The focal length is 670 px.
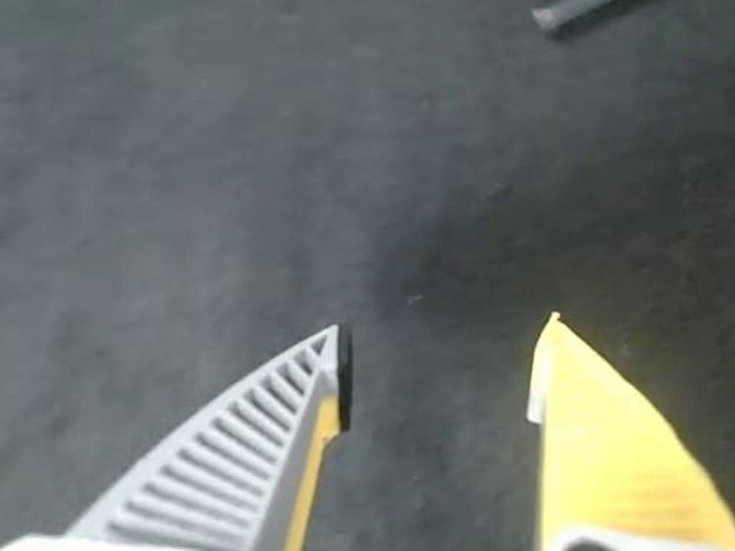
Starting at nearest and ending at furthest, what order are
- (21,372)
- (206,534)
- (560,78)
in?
(206,534) < (560,78) < (21,372)

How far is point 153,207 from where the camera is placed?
0.479 feet

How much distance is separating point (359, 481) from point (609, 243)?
0.254 feet

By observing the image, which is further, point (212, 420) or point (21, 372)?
point (21, 372)

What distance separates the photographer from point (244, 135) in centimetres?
14.1

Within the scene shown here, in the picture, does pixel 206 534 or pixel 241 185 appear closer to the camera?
pixel 206 534

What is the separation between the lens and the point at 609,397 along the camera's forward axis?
10.1 centimetres

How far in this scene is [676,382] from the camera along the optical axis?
146 mm

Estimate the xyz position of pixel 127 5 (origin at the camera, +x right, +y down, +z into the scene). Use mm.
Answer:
(-49, -56, 137)

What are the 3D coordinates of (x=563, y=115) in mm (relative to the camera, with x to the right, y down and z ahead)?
(40, -33, 135)

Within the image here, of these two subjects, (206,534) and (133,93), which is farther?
(133,93)

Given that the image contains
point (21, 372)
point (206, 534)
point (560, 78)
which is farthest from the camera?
point (21, 372)

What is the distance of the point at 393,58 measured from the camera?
0.135 m

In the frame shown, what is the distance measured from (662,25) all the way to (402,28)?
0.052 m

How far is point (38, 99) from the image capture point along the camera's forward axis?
0.468 feet

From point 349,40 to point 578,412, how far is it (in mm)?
85

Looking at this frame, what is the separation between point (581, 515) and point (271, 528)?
1.51 inches

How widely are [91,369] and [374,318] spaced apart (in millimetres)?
66

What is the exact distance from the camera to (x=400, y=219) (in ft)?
0.467

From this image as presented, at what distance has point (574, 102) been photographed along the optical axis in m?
0.134

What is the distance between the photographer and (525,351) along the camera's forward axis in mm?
147

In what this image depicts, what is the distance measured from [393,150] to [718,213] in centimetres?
6.9

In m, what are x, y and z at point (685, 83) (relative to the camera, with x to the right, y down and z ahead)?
(0.064, -0.039, 0.132)
